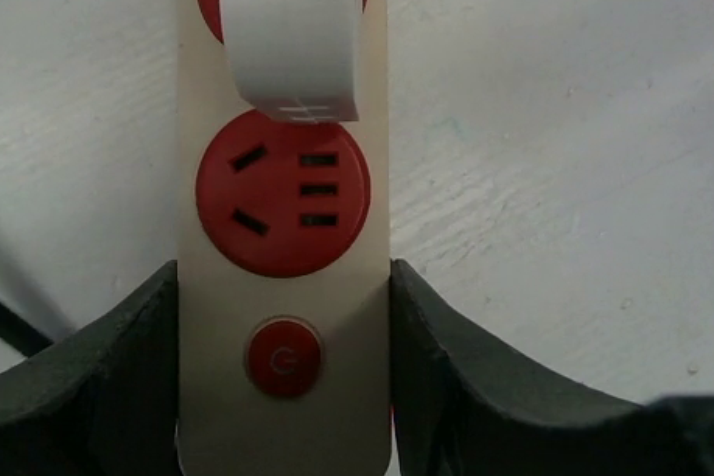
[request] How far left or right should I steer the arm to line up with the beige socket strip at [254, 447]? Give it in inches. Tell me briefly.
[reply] Best guess: 0.3 inches left.
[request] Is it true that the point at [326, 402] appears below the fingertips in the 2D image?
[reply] Yes.
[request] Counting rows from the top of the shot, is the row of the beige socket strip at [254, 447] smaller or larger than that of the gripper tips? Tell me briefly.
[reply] The row number is larger for the beige socket strip at [254, 447].
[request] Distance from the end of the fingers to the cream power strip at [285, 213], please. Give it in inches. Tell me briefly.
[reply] I'd put it at 1.1 inches.
